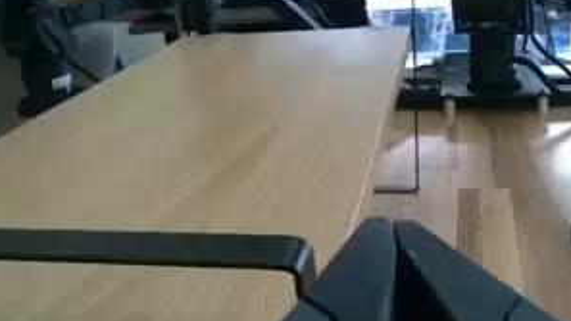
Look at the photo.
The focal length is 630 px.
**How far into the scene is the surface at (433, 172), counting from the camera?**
It's roughly 565 millimetres from the lens.

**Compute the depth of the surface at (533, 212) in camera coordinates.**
Looks like 478 millimetres.

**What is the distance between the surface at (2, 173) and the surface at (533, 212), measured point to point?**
Approximately 374 millimetres.

